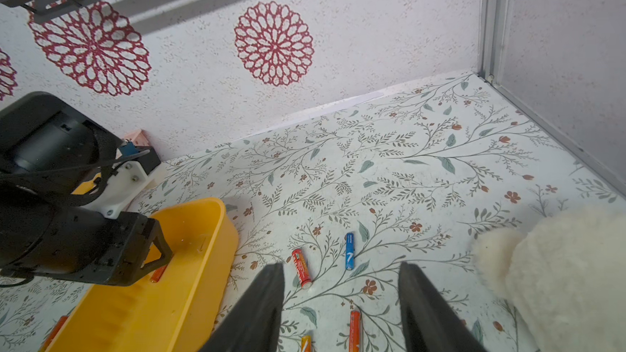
Query: Does the TCP fall short of the blue battery at (349,251) after 110 mm along its heading?
Options: Yes | No
Result: Yes
Query: How far is the blue battery at (349,251) laterally from where the fingertips are? No need to be exact.
Result: 10 mm right
